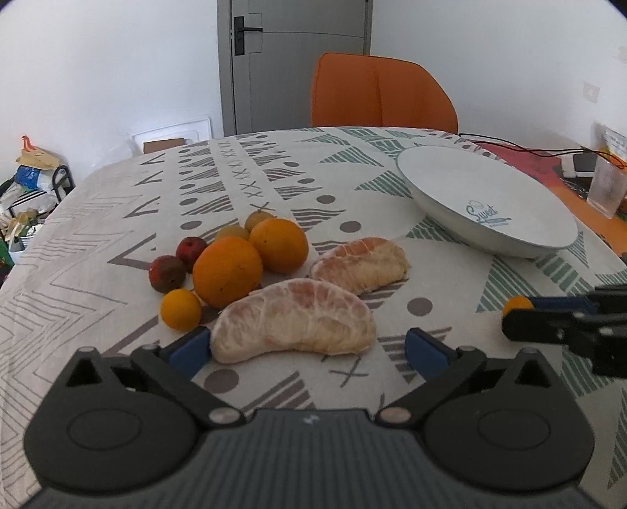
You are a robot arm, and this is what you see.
* **lens-to-point (226, 356) distance:** 139 mm
* **lens-to-point (169, 194) distance:** 282 mm
* **lens-to-point (131, 123) distance:** 1257 mm
* **lens-to-point (174, 212) distance:** 248 mm
* **lens-to-point (237, 149) distance:** 388 mm
* **lens-to-point (126, 142) distance:** 1219 mm
* **spatial distance point (226, 356) to point (174, 212):** 166 mm
* **spatial distance point (547, 320) to point (126, 142):** 1690 mm
